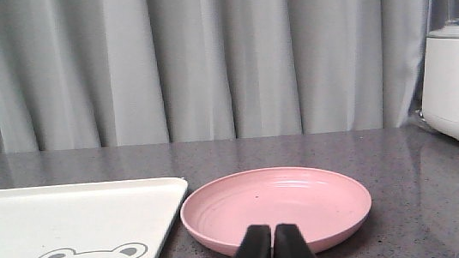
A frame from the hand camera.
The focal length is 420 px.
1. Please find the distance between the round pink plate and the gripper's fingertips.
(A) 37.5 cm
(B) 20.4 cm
(A) 37.5 cm
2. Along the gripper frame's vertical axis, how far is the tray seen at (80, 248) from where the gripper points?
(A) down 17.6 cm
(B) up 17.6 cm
(A) down 17.6 cm
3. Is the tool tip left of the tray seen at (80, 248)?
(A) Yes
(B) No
(B) No
